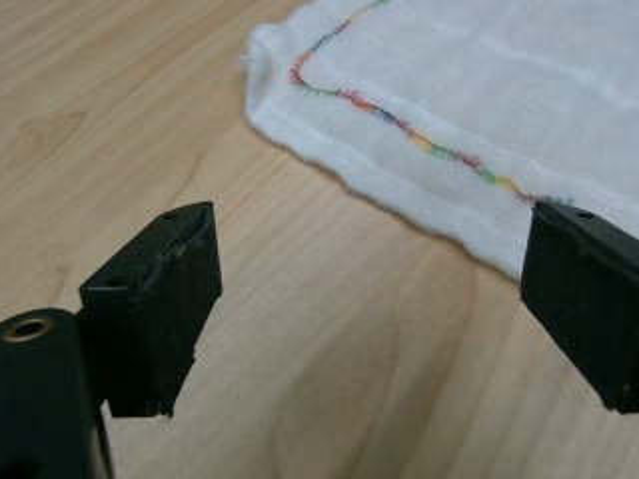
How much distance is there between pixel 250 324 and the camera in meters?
0.142

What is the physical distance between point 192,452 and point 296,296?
54 mm

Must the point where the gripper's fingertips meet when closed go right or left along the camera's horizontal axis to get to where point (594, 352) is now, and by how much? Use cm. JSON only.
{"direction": "right", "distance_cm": 4.0}

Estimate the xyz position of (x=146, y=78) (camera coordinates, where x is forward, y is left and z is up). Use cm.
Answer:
(20.3, 7.9, 7.4)

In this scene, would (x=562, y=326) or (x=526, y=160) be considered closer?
(x=562, y=326)

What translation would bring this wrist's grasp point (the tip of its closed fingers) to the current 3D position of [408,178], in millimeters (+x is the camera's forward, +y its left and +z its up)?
(53, -22, 18)

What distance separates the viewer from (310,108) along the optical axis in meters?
0.182

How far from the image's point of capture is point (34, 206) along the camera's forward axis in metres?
0.176

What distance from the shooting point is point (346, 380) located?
130mm

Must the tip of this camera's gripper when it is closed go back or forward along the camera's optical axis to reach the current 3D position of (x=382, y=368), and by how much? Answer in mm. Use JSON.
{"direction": "forward", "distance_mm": 23}

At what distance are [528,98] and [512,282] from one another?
0.268 feet

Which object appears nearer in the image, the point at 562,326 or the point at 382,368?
the point at 562,326

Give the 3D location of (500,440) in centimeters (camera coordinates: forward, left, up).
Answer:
(11.7, -5.0, -5.6)

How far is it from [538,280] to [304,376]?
73 millimetres

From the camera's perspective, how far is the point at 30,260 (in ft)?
0.539

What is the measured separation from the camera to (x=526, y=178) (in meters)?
0.153

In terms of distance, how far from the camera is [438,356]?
0.129 m

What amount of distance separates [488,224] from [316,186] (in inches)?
2.50

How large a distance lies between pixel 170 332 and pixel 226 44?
171 mm

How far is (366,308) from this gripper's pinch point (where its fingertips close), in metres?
0.042

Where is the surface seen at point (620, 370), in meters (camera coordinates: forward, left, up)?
(0.071, -0.052, -0.023)

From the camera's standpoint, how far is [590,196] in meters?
0.147

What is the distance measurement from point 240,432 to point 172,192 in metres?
0.092

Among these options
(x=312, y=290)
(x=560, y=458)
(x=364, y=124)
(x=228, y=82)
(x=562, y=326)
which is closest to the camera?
(x=562, y=326)

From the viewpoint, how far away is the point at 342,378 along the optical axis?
0.130 meters

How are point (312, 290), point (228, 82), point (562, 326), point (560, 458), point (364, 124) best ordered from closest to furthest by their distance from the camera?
point (562, 326)
point (560, 458)
point (312, 290)
point (364, 124)
point (228, 82)

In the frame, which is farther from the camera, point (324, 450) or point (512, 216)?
point (512, 216)
